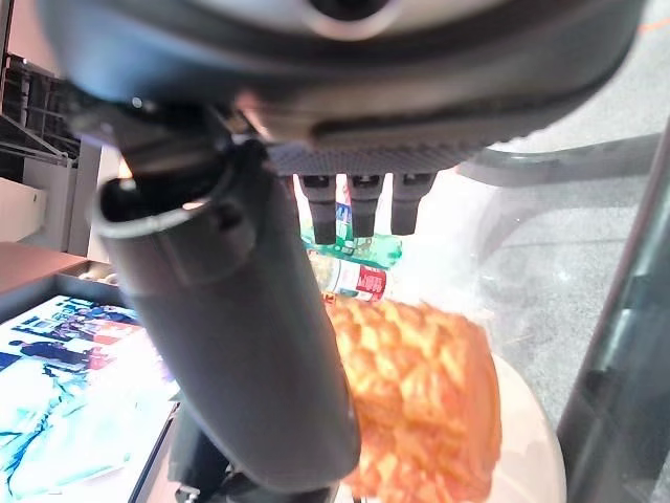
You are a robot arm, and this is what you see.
Between the surface at (314, 287) and the surface at (583, 439), which is at greater depth? the surface at (583, 439)
camera to the surface at (429, 477) distance pls about 11.0 cm
Give me the depth of the surface at (209, 283). about 5.5 cm
How far apart, point to point, are the surface at (241, 443) and the surface at (429, 477)? about 7.2 cm
Distance between the surface at (481, 53) and the surface at (314, 287) please about 5.4 cm
Estimate the distance from the camera to the surface at (271, 224). about 6.0 cm
